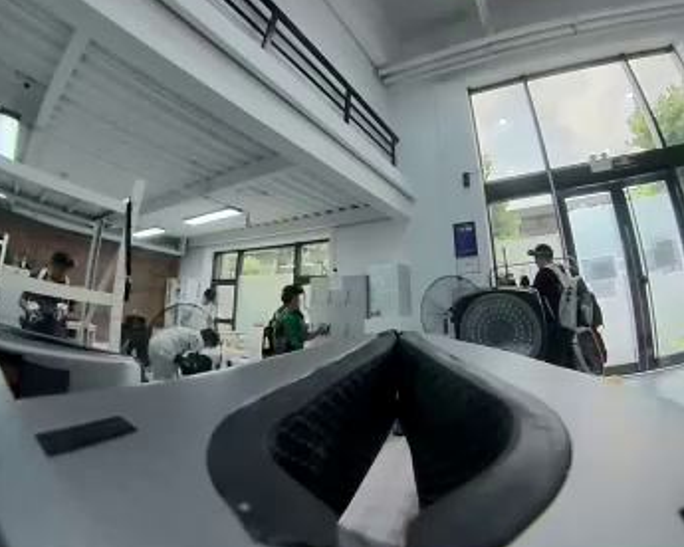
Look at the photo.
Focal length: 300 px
the lid seen at (506, 320) camera range ... 0.78 metres
distance the lid seen at (506, 320) to pixel (373, 131) ... 3.59 metres
closer to camera (pixel (631, 149) vs pixel (516, 106)) ... pixel (631, 149)
farther item, pixel (167, 92) vs pixel (498, 135) ... pixel (498, 135)
range to pixel (373, 131) ... 3.72 metres
pixel (347, 238)–pixel (417, 242) distance ... 1.13 metres
depth reading for pixel (417, 242) ... 3.95 metres
